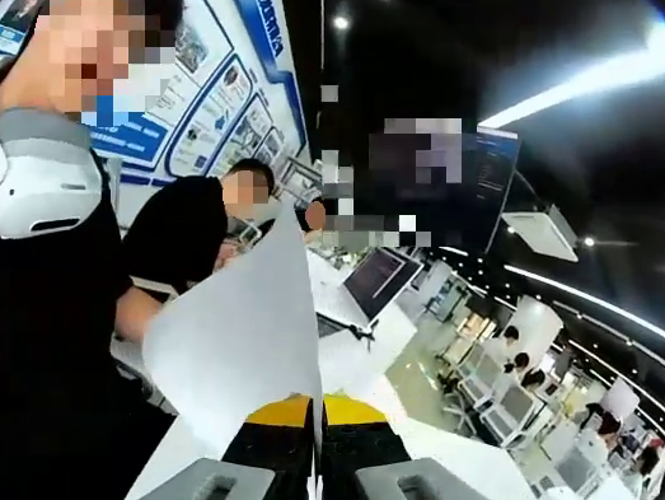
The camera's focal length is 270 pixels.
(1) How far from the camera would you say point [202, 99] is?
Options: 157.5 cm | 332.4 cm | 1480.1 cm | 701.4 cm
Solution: 157.5 cm
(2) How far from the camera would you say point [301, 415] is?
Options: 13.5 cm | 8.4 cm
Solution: 8.4 cm
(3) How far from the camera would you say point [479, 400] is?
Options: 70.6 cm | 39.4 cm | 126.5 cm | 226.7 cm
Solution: 226.7 cm
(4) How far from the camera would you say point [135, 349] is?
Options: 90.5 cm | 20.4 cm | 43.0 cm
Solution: 43.0 cm
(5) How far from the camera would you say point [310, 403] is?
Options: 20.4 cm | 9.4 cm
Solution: 9.4 cm
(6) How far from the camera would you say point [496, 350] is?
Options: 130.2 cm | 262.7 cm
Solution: 262.7 cm
